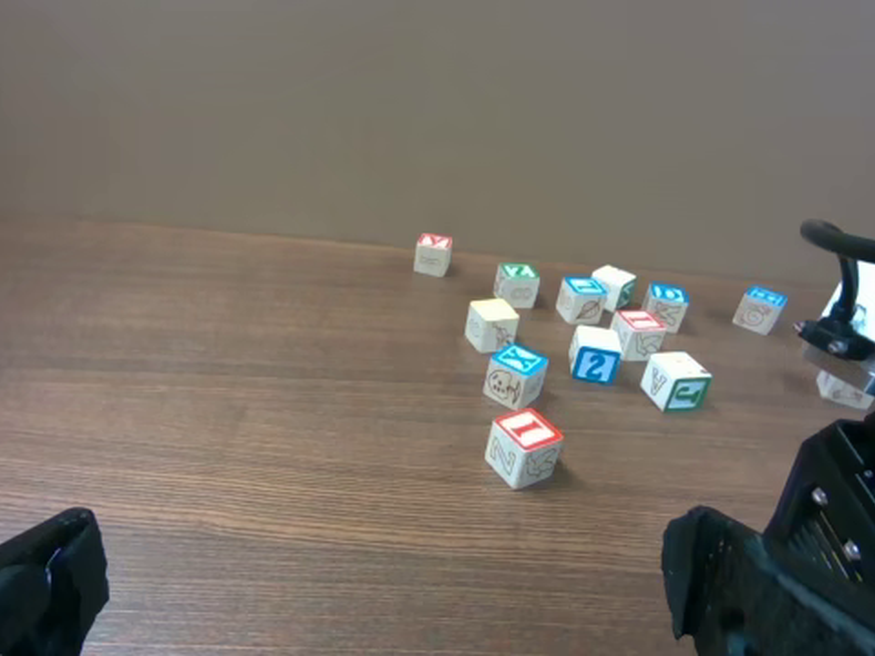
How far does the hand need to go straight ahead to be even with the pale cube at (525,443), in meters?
0.196 meters from the fingertips.
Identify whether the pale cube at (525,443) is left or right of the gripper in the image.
Should be right.
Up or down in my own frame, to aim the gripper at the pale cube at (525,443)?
Shift down.
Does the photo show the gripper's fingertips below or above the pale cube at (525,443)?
The gripper's fingertips appear below the pale cube at (525,443) in the photo.
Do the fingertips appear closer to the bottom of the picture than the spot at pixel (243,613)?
No.
